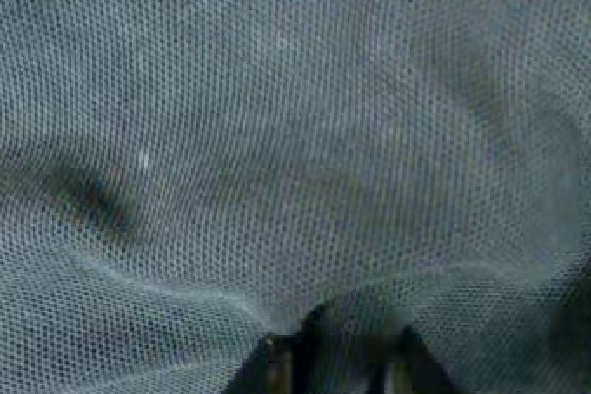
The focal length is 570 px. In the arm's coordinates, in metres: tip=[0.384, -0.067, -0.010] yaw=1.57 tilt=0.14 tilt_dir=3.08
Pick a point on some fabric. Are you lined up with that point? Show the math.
Fabric: pixel (239, 80)
Going straight down, the gripper lands at: (350, 350)
Offset right in the picture ≈ -0.017 m
Offset up in the picture ≈ 0.046 m
Picture right, in the arm's axes = (cos(yaw), sin(yaw)) = (cos(1.57), sin(1.57)) = (0.001, 1.000)
Picture up, in the arm's axes = (-sin(yaw), cos(yaw)) = (-1.000, 0.001)
Move = offset right × picture right + offset up × picture up = -0.017 × (0.001, 1.000) + 0.046 × (-1.000, 0.001) = (-0.046, -0.017) m
New position = tip + move = (0.384, -0.067) + (-0.046, -0.017) = (0.338, -0.084) m
Length of the move = √((-0.046)² + (-0.017)²) = 0.049 m
Lined up (within 0.02 m)? 0.049 ≥ 0.02, so no
